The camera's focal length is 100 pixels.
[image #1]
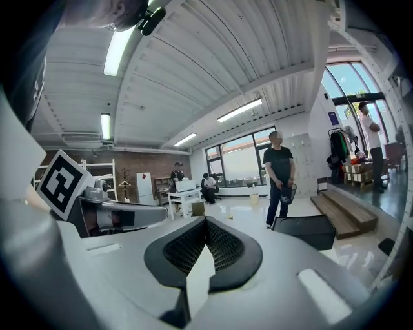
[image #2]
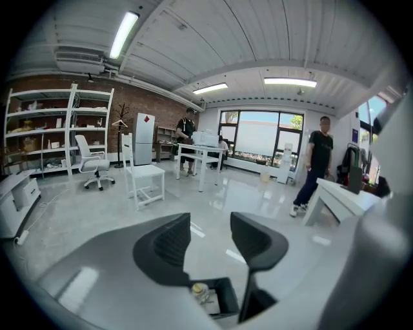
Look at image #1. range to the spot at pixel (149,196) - 10.6ft
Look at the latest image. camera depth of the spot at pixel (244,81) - 7.3ft
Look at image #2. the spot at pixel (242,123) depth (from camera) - 12.7ft
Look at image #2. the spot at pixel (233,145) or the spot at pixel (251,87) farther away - the spot at pixel (233,145)
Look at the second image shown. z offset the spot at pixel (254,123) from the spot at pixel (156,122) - 1.7ft
